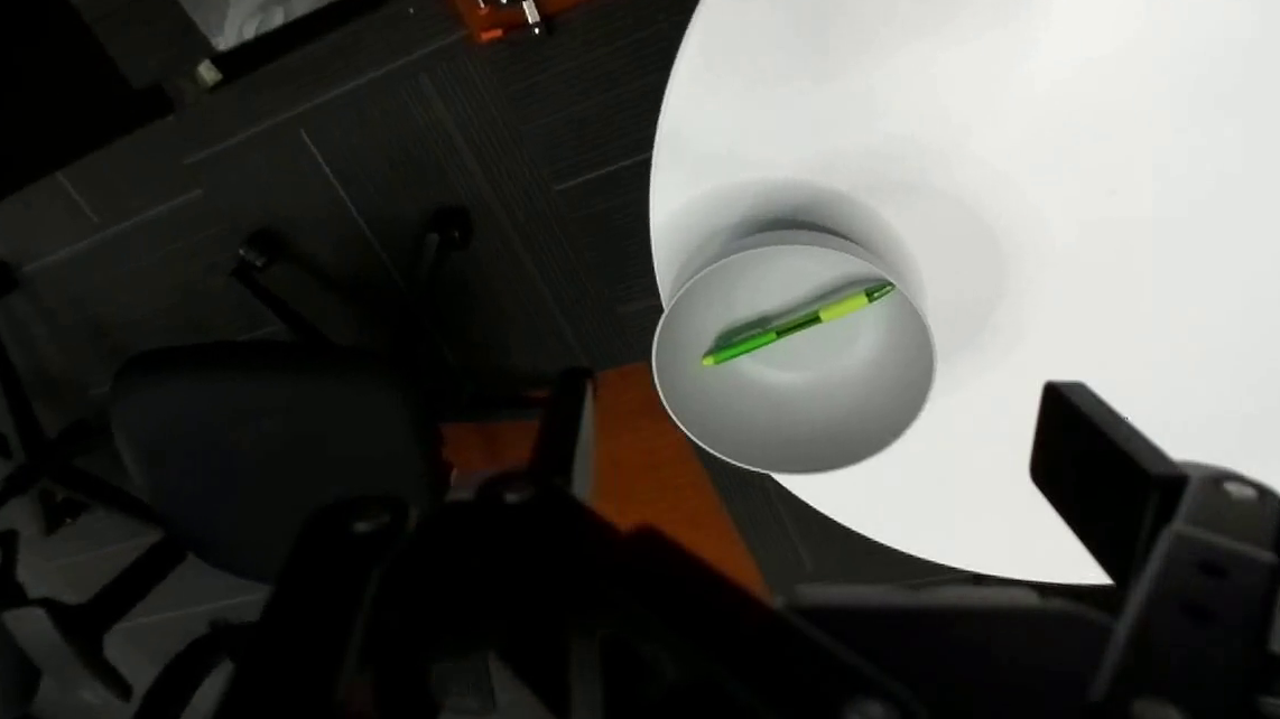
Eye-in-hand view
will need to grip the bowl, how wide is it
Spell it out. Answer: seven inches
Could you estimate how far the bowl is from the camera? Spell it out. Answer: twenty-one inches
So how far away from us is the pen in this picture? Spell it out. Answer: twenty-one inches
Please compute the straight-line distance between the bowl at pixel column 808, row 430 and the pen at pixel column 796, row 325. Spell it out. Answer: three inches
